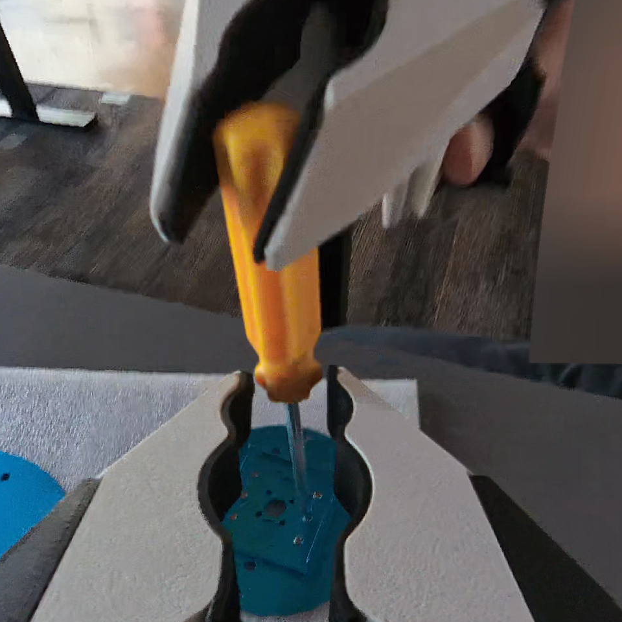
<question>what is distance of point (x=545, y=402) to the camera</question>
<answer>9.2 in.</answer>
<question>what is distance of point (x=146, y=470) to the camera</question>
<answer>3.6 in.</answer>
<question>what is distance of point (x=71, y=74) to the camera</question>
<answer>92.6 in.</answer>
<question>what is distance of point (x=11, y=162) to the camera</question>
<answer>72.9 in.</answer>
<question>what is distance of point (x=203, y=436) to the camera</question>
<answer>4.0 in.</answer>
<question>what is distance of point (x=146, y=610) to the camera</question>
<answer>2.5 in.</answer>
